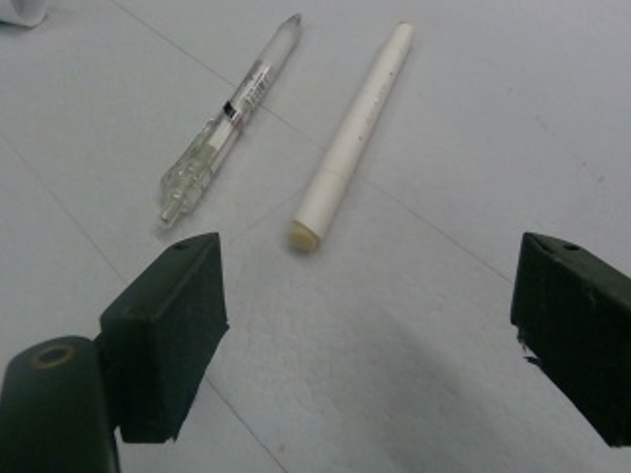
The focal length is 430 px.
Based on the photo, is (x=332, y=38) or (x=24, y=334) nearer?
(x=24, y=334)

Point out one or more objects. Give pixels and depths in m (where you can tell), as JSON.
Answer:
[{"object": "clear pen", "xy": [229, 119]}, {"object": "white pen", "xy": [353, 138], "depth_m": 0.174}]

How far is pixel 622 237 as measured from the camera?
158mm

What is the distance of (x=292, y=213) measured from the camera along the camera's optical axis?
163 mm

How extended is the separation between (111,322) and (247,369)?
0.070m

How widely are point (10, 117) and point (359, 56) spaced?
0.166 meters

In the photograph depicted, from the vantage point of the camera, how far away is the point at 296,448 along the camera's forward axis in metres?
0.117

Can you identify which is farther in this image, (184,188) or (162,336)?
(184,188)

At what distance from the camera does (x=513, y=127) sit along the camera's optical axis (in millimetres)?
192

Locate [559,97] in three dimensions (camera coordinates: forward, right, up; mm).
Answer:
(205, 120, 68)

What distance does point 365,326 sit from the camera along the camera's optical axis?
0.137m

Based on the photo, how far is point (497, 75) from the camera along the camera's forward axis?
0.703 ft

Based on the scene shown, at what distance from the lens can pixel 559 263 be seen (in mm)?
80

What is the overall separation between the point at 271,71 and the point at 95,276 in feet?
0.392

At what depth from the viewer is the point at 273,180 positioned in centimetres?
17.2

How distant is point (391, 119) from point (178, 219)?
0.338 ft

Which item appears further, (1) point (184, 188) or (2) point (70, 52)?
(2) point (70, 52)

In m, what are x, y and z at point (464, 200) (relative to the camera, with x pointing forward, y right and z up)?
(0.167, 0.059, 0.014)
